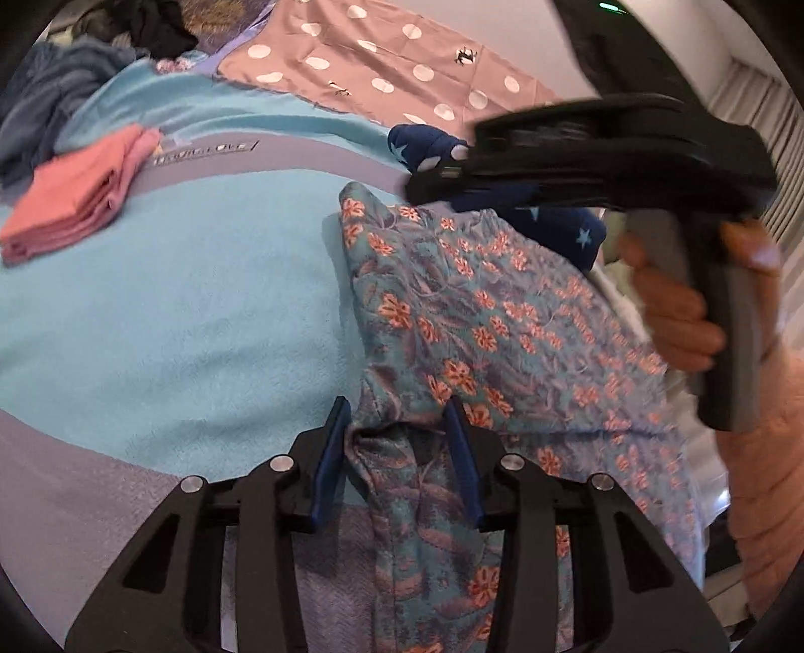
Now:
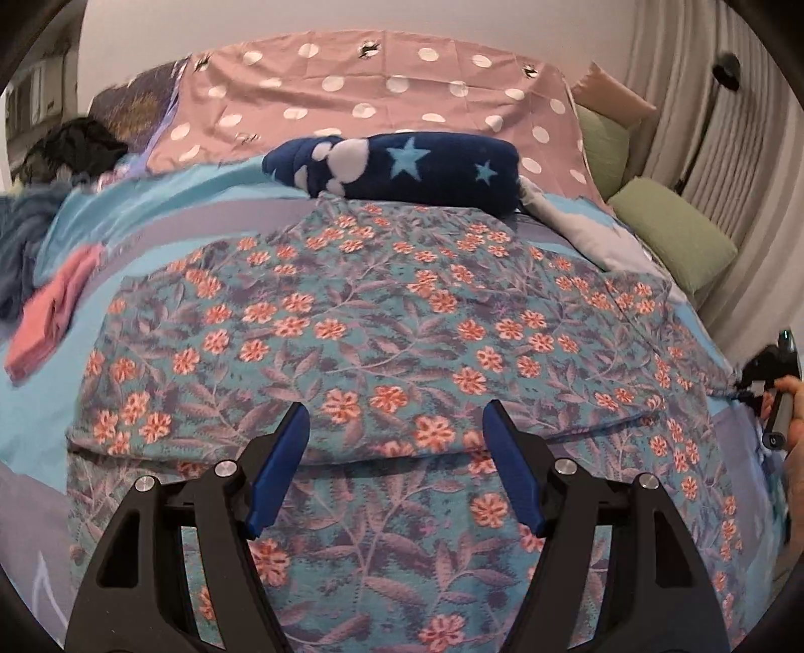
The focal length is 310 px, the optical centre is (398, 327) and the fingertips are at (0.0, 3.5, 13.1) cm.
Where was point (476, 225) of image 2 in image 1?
[572, 276]
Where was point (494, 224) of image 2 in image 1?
[581, 280]
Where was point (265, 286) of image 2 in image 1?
[504, 287]
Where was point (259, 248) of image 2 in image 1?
[459, 234]
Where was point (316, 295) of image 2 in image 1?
[536, 309]
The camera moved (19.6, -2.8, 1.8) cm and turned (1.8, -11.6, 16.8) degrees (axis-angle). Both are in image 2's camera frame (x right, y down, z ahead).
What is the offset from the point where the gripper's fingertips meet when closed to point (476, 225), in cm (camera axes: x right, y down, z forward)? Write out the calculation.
In image 1: (572, 276)
Lens distortion: too large to triangulate
Depth by eye: about 30.4 cm
Right of the camera: about 8.1 cm
Down from the camera: about -10.7 cm
From the fingertips = (right, down, depth) - fingertips = (8.1, -10.7, 30.4) - (0.0, 3.5, 13.1) = (8.1, -14.2, 17.3) cm
If I closed now, would that point be between the fingertips? no
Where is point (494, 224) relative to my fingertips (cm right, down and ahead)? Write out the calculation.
In image 1: (581, 280)
Lens distortion: too large to triangulate
Depth by eye: about 30.2 cm
Right of the camera: about 10.1 cm
Down from the camera: about -10.9 cm
From the fingertips = (right, down, depth) - fingertips = (10.1, -10.9, 30.2) - (0.0, 3.5, 13.1) = (10.1, -14.4, 17.1) cm
If I closed now, would that point be between the fingertips? no
